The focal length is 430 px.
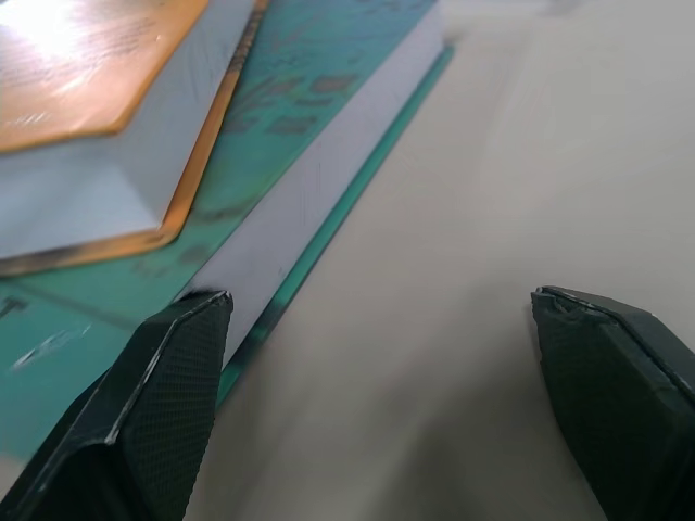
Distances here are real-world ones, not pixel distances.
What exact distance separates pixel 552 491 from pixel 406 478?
26 mm

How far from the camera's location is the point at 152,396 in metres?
0.06

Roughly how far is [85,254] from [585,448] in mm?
115

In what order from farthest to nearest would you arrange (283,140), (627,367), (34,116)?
(283,140) → (34,116) → (627,367)

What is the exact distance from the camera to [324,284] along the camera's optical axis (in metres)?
0.12

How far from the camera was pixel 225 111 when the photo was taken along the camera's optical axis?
138 mm

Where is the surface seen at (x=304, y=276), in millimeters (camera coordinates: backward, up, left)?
(-121, -5, 10)

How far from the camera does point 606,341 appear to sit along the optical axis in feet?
0.23

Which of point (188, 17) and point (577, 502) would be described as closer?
point (577, 502)

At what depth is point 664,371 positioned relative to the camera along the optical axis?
0.06 metres

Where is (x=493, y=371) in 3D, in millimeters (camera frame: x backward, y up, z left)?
(-92, -24, -33)

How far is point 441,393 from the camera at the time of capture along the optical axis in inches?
3.58

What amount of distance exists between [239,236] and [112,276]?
0.098 feet

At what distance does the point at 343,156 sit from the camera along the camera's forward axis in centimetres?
13.4

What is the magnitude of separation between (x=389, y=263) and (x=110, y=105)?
0.07 m

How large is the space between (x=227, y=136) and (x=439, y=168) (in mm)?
67

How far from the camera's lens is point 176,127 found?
111 mm

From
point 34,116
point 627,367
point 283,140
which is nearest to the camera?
point 627,367

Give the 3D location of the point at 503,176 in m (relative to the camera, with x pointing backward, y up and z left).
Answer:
(-0.128, 0.025, -0.048)

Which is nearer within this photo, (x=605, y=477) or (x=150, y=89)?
(x=605, y=477)

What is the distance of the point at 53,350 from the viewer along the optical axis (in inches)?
3.37

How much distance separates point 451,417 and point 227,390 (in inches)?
2.06
